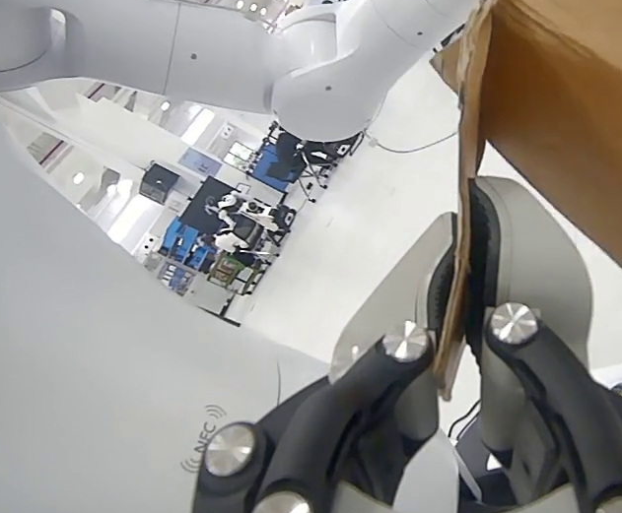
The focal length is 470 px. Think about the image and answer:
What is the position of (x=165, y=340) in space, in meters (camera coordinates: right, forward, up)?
(-0.085, 0.327, -0.052)

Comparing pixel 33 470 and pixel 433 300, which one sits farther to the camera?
pixel 33 470

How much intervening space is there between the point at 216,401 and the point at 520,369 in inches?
10.59

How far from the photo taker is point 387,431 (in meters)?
0.08

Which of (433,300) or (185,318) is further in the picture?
(185,318)

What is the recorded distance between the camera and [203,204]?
202.43 inches

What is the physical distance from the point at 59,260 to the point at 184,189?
5.20m

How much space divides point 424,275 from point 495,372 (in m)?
0.03

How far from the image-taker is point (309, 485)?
0.223ft

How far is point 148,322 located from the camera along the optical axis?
0.33m

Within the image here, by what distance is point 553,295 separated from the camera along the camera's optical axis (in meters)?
0.09

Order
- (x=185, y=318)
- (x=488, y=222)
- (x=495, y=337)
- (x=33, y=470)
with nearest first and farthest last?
(x=495, y=337) → (x=488, y=222) → (x=33, y=470) → (x=185, y=318)

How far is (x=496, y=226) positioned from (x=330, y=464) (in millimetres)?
60

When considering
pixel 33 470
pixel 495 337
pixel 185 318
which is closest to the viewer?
pixel 495 337

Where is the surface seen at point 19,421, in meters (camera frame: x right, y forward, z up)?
(-0.135, 0.266, -0.078)

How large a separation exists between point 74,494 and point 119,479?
0.02m

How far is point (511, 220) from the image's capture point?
0.10 meters

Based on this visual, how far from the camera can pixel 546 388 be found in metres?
0.07

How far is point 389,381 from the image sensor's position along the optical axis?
82mm

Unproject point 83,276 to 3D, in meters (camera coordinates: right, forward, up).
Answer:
(-0.125, 0.310, -0.011)

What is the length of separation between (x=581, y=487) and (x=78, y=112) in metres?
5.74

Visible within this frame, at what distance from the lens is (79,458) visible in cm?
28.1
